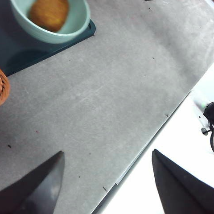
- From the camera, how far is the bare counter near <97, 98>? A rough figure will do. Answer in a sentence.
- In this image, the depth of the bare counter near <97, 98> is roughly 39 centimeters.
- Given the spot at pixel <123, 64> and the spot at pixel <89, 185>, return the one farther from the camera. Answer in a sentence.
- As for the spot at pixel <123, 64> and the spot at pixel <89, 185>, the farther away is the spot at pixel <123, 64>.
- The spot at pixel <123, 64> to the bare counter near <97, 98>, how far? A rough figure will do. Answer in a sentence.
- The distance of the spot at pixel <123, 64> from the bare counter near <97, 98> is about 12 centimeters.
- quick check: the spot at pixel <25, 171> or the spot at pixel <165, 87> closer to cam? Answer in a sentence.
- The nearer to the camera, of the spot at pixel <25, 171> and the spot at pixel <165, 87>, is the spot at pixel <25, 171>.
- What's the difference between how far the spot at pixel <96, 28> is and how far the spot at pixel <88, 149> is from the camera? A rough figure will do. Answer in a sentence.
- The front-to-back separation from the spot at pixel <88, 149> back to the spot at pixel <96, 28> is 14 centimeters.
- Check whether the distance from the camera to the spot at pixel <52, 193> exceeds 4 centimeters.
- Yes.
